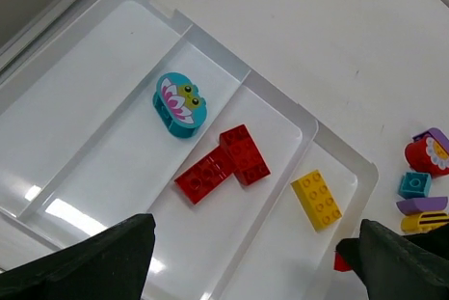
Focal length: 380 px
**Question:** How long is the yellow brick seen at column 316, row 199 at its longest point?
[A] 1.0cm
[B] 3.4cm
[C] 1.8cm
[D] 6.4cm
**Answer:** [D] 6.4cm

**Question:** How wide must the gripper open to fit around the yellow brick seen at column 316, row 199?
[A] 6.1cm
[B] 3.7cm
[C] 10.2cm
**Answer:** [B] 3.7cm

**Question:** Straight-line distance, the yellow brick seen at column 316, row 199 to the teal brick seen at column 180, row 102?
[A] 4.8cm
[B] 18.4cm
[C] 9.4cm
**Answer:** [B] 18.4cm

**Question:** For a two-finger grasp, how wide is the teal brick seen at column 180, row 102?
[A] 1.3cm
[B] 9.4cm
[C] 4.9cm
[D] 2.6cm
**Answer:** [C] 4.9cm

